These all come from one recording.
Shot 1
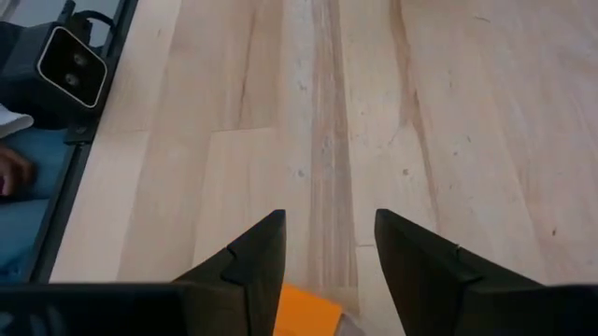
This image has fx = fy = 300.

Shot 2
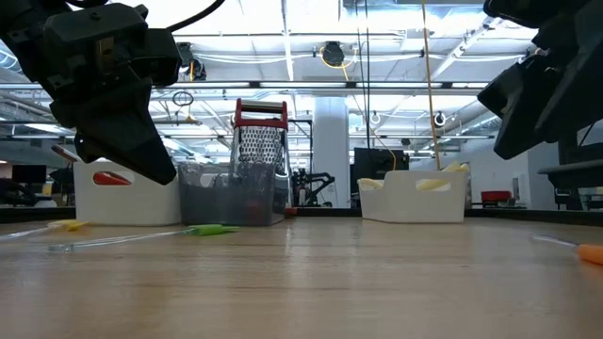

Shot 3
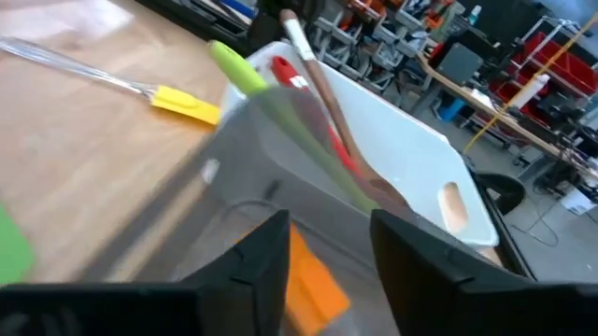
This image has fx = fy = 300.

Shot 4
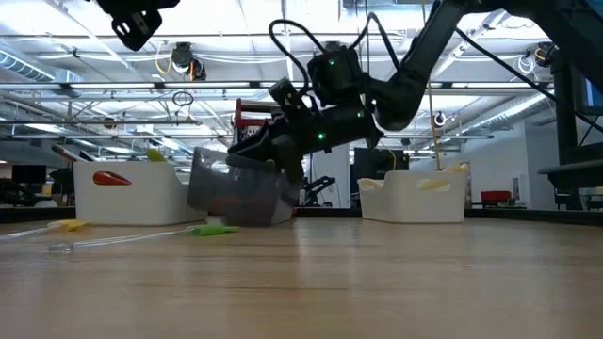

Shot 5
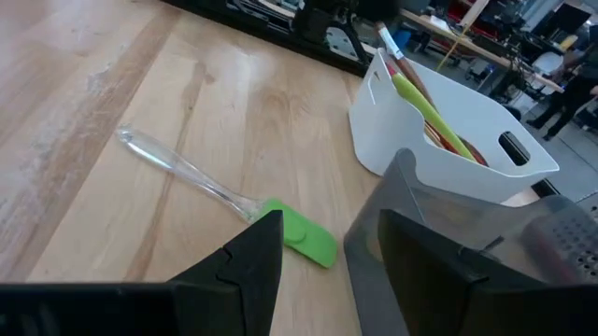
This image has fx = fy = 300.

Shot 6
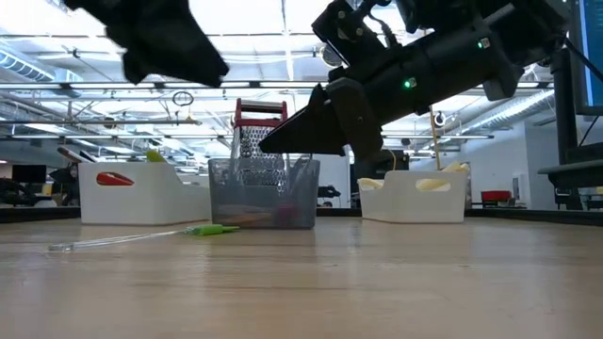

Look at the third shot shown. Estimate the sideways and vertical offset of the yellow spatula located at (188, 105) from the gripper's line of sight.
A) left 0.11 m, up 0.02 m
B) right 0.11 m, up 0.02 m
A
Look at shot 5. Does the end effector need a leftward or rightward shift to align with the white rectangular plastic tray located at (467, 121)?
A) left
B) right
B
